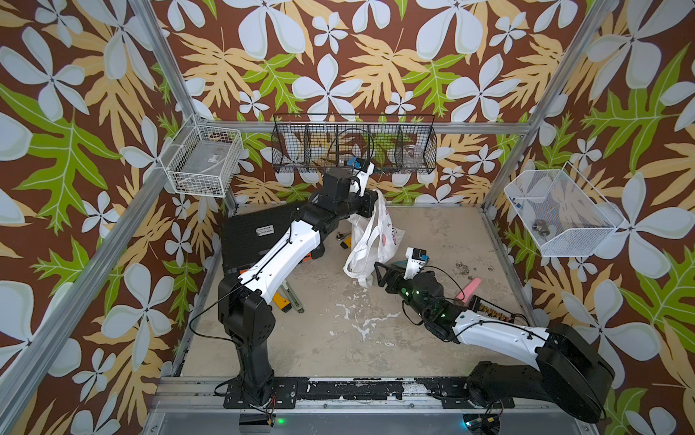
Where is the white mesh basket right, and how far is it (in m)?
(561, 211), 0.829 m
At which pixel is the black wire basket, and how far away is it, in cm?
(388, 144), 99.3 cm
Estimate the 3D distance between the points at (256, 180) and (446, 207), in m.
0.882
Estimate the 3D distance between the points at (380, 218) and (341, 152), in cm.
36.7
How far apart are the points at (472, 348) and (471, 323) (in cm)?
33.9
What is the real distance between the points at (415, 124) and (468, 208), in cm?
54.0
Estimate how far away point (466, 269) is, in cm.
102.2
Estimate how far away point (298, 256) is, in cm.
53.4
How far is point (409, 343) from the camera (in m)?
0.853
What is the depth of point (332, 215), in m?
0.590
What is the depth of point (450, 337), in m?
0.623
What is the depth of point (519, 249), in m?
1.044
